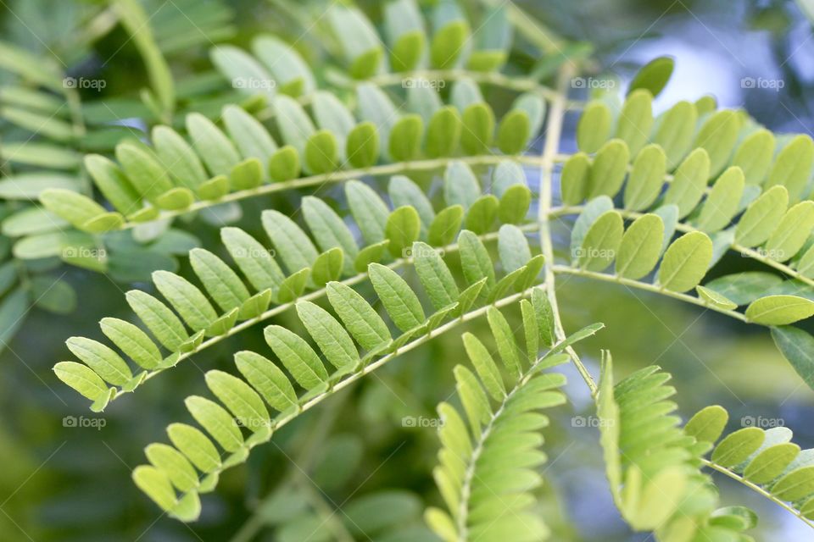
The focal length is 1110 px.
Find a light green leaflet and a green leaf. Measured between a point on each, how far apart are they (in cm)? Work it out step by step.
Light green leaflet: at (358, 316), depth ≈ 24.4 cm
Green leaf: at (329, 229), depth ≈ 28.1 cm
Difference in the image plane ≈ 2.2 cm
Depth difference = 28.1 − 24.4 = 3.7 cm
Straight-line distance = √(difference in the image plane² + depth difference²) = √(2.2² + 3.7²) = 4.3 cm
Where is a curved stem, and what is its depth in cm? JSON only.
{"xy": [289, 305], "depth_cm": 26.6}
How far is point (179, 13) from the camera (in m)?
0.372
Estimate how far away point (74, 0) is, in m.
0.374
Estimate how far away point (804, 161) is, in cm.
27.3
